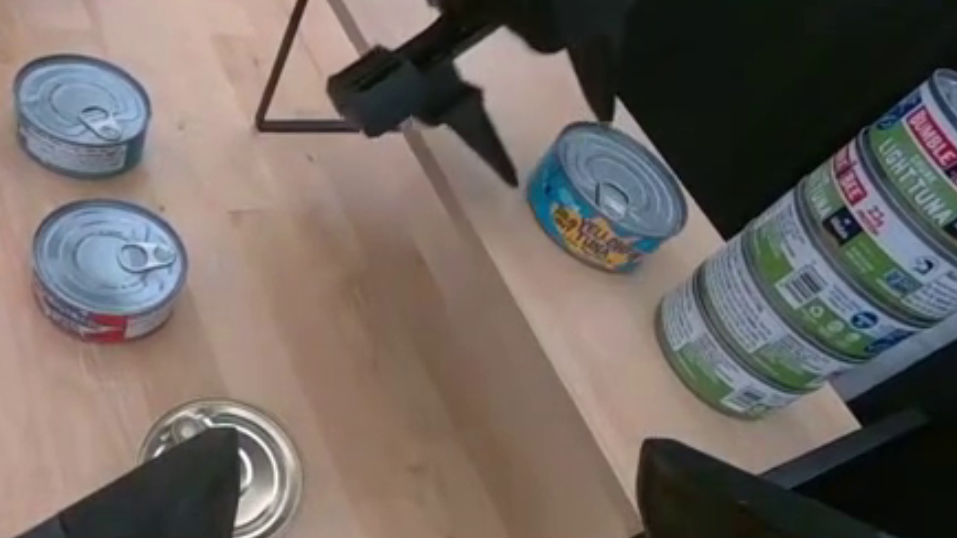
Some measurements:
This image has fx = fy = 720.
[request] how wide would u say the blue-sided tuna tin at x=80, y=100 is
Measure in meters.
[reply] 0.080 m or so.
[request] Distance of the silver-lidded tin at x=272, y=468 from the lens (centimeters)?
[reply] Depth: 37.1 cm.
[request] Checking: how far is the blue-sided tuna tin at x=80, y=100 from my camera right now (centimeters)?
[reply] Its depth is about 47.2 cm.
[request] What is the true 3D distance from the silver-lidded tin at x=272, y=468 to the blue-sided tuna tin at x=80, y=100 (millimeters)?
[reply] My estimate is 286 mm.
